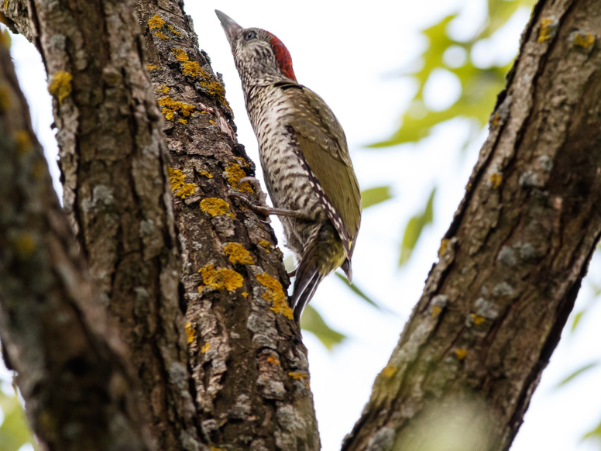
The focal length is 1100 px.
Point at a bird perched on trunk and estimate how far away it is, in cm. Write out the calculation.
Location: (299, 159)
Edges: (257, 29), (350, 280)
Apparent size = sqrt((350 - 257)^2 + (280 - 29)^2) = 268 px
Real size: about 26.0 cm
Depth = focal length * real size / apparent size = 1100 * 26.0 / 268 = 106.7 cm
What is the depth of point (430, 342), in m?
0.63
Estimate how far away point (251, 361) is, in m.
0.73
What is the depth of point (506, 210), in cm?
63.2
